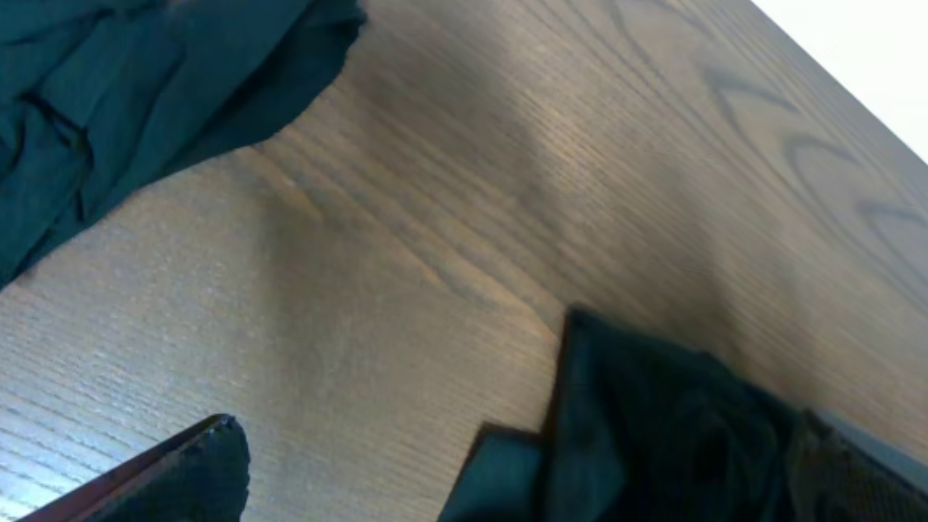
Q: Along the hand's own axes, what displacement gets it to the dark cloth at (110, 82), in cm? Round it.
A: Left by 15 centimeters, then up by 3 centimeters, then forward by 15 centimeters
